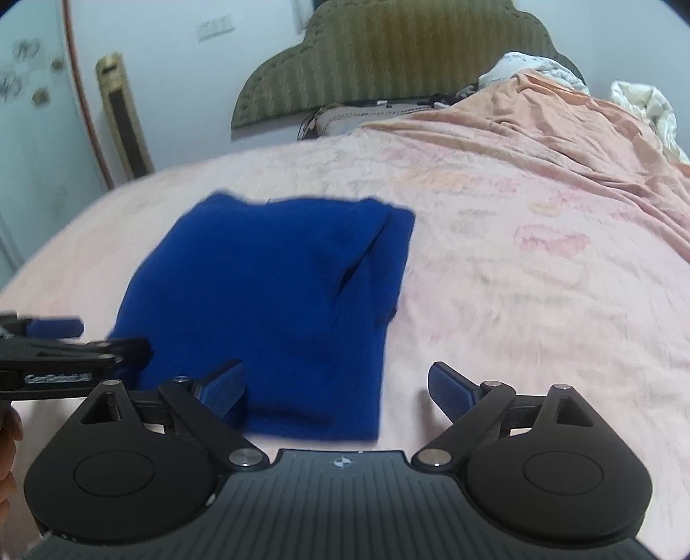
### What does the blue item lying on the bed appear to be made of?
The blue item appears to be made of soft fabric.

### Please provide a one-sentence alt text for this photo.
A black gripper faces a folded blue cloth on a bed with a pale pink sheet and a curved, striped headboard.

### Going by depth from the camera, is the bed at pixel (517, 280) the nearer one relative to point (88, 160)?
Yes.

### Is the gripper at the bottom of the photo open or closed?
The gripper is open, with a wide gap between its two jaws.

